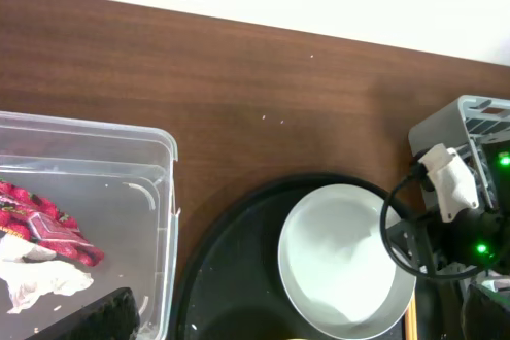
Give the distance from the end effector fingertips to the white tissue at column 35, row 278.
30.4 cm.

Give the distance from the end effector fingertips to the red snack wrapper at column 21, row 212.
32.6 cm.

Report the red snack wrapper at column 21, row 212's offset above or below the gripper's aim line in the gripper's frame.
8.1 cm down.

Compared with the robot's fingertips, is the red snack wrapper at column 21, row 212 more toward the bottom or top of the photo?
Top.

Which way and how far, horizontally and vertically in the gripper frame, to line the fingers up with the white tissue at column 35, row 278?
23.2 cm left; 12.7 cm down.

